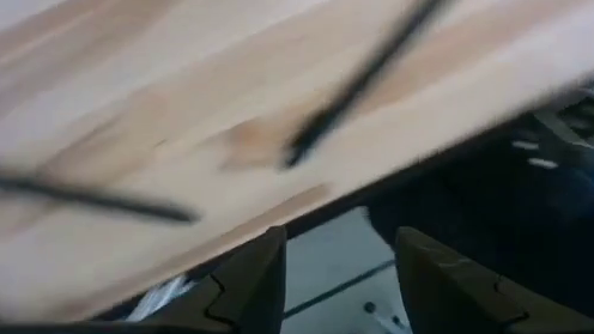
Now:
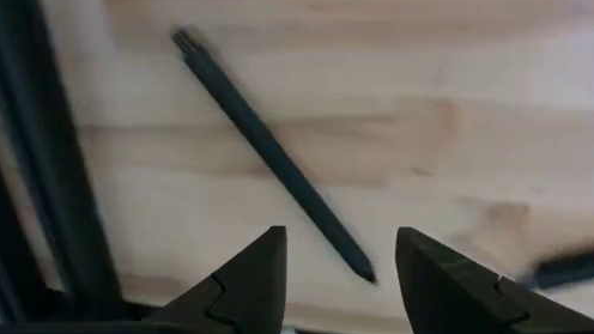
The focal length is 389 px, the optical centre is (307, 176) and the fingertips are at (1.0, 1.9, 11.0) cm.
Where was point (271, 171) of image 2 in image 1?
[61, 199]
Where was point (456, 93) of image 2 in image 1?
[150, 79]
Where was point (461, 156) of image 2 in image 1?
[182, 116]
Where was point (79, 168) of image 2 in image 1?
out of view
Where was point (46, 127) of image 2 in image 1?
out of view
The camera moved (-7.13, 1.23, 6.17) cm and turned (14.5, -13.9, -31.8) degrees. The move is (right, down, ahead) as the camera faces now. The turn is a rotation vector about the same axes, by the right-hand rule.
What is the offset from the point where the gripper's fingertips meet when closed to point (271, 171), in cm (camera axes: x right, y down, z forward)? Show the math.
Same point in image 1: (61, 199)
Lens distortion: small
With the camera's turn undone = (61, 199) rotated by (-14.5, 13.9, 31.8) degrees = (169, 190)
Parallax in x = 169 - 271 = -102 px
Pixels from centre = 169 - 307 = -138 px
Depth = (focal length · move right - pixels from centre · move ahead) / parallax = (389 · (-7.13) - (-138) · 6.17) / (-102) = (-2773.57 - (-851.46)) / (-102) = -1922.11 / (-102) = 18.8 cm
Right of the camera = (x - centre x) · depth / focal length = (271 - 307) · 18.8 / 389 = -1.7 cm
Down from the camera = (y - centre y) · depth / focal length = (171 - 176) · 18.8 / 389 = -0.2 cm
Offset = (right, down, depth) - fingertips = (-1.7, -0.2, 18.8) - (1.0, 1.9, 11.0) = (-2.7, -2.1, 7.8) cm
If I closed now, would that point be between the fingertips? no
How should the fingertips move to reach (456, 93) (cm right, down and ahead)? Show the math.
Same point in image 1: (150, 79)
Lens distortion: small
With the camera's turn undone = (150, 79) rotated by (-14.5, 13.9, 31.8) degrees = (293, 140)
Parallax in x = 293 - 456 = -163 px
Pixels from centre = 293 - 307 = -14 px
Depth = (focal length · move right - pixels from centre · move ahead) / parallax = (389 · (-7.13) - (-14) · 6.17) / (-163) = (-2773.57 - (-86.38)) / (-163) = -2687.19 / (-163) = 16.5 cm
Right of the camera = (x - centre x) · depth / focal length = (456 - 307) · 16.5 / 389 = 6.3 cm
Down from the camera = (y - centre y) · depth / focal length = (93 - 176) · 16.5 / 389 = -3.5 cm
Offset = (right, down, depth) - fingertips = (6.3, -3.5, 16.5) - (1.0, 1.9, 11.0) = (5.3, -5.4, 5.5) cm
If I closed now, would that point be between the fingertips? no
